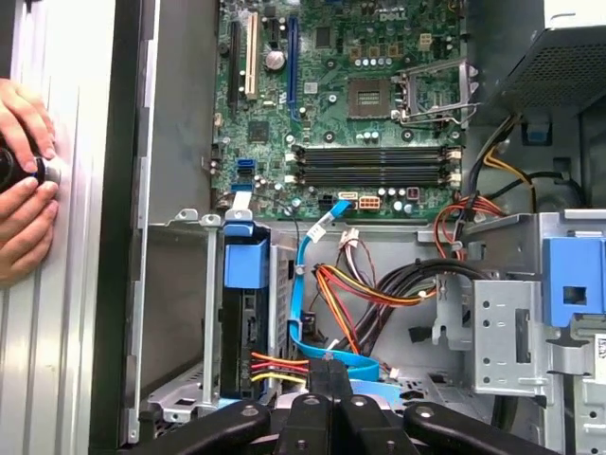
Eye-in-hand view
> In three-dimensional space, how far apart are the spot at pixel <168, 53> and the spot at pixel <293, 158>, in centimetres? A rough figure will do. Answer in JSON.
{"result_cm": 14}
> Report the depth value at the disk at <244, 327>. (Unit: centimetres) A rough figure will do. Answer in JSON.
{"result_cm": 23}
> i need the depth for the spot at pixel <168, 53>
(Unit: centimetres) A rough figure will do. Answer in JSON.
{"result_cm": 31}
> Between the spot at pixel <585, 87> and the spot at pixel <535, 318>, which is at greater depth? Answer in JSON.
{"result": "spot at pixel <585, 87>"}
